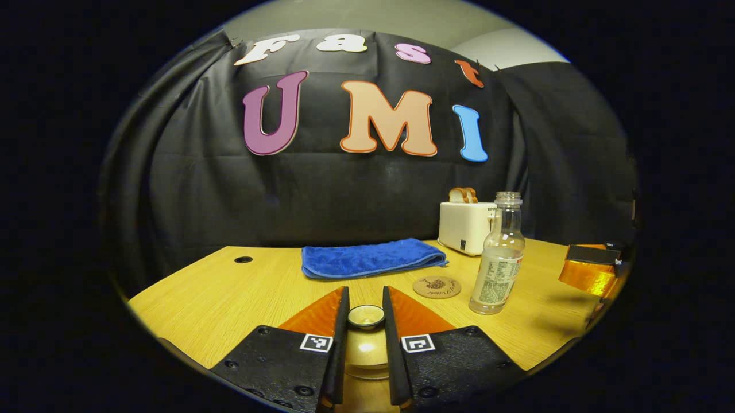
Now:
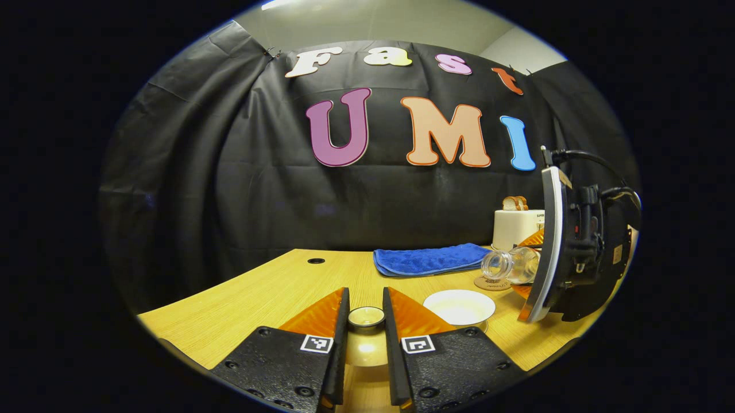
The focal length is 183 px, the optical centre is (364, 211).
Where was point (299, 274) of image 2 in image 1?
[222, 275]
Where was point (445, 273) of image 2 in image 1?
[380, 275]
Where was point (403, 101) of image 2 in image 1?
[344, 84]
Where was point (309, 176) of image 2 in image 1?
[238, 166]
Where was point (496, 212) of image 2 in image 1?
[442, 204]
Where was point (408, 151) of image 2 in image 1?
[342, 137]
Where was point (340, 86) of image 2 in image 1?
[283, 71]
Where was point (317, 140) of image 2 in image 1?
[249, 128]
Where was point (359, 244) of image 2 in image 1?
[292, 239]
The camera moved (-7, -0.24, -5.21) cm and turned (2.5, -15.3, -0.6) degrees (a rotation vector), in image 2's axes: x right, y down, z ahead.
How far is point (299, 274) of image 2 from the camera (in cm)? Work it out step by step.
Match in image 1: (222, 275)
Lens distortion: too large to triangulate
Depth ≈ 42.1 cm
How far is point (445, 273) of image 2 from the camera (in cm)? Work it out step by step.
Match in image 1: (380, 275)
Lens distortion: too large to triangulate
Depth ≈ 39.7 cm
